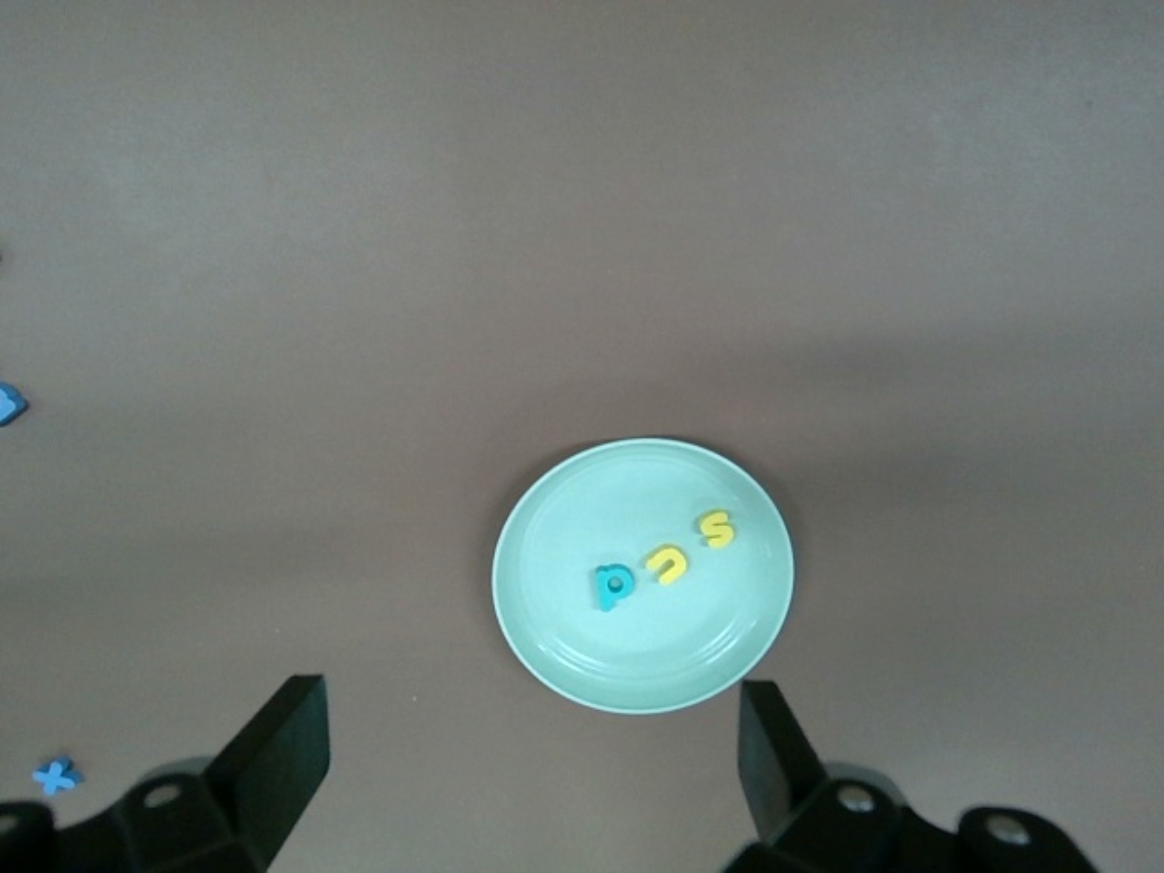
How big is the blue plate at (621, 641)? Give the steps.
Real size ≈ 19.7 cm
Opposite edges: (493, 576), (792, 576)
Size in the image = 792 - 493 = 299 px
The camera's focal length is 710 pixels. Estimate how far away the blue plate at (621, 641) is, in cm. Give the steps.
Distance from the camera = focal length · real size / size in the image = 710 · 19.7 / 299 = 46.8 cm
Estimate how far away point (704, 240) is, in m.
0.429
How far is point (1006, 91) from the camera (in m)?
0.410
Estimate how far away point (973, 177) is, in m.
0.422
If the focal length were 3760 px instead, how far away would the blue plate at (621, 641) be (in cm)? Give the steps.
Distance from the camera = focal length · real size / size in the image = 3760 · 19.7 / 299 = 247.7 cm
